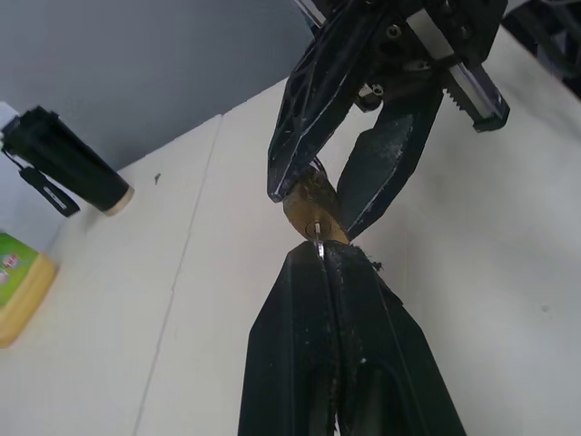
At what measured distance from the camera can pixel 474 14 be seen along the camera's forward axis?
0.11 meters

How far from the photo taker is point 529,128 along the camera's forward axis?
0.25 metres

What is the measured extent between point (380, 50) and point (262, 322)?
9.7 cm

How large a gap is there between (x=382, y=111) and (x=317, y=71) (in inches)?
1.61

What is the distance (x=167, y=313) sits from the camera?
0.35 m

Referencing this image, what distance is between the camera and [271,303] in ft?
0.23

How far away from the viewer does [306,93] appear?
0.346 ft

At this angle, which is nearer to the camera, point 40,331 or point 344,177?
point 344,177

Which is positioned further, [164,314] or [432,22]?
[164,314]

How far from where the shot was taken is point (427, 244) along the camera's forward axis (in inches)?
9.31

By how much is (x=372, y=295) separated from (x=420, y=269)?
0.18 meters

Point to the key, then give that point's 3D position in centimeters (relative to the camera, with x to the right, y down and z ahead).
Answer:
[318, 232], at (0.8, 0.4, 11.0)

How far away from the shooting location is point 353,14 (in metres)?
0.11

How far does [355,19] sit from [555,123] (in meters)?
0.21

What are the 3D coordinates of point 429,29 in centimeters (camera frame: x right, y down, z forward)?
(4.4, -5.9, 11.0)

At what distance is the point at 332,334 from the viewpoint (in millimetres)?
65

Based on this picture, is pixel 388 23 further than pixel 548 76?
No

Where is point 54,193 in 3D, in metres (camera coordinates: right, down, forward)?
(-0.362, -0.039, 0.544)
